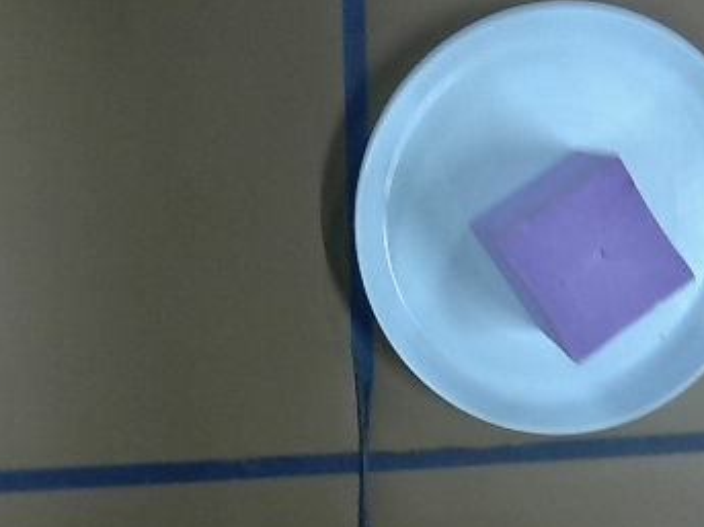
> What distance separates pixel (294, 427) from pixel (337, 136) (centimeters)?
13 cm
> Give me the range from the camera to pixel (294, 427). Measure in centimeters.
44 cm
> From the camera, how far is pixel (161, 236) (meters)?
0.42 m
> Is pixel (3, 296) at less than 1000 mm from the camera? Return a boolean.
true
